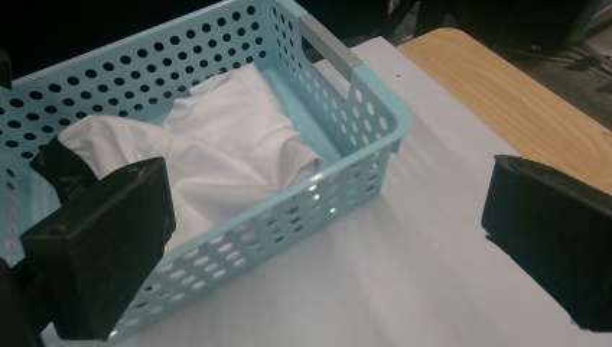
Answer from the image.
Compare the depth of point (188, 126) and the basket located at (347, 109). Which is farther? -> point (188, 126)
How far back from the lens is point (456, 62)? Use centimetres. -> 35.5
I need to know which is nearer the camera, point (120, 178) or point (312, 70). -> point (120, 178)
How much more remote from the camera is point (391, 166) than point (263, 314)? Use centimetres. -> 5.3
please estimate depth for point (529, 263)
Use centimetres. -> 7.7
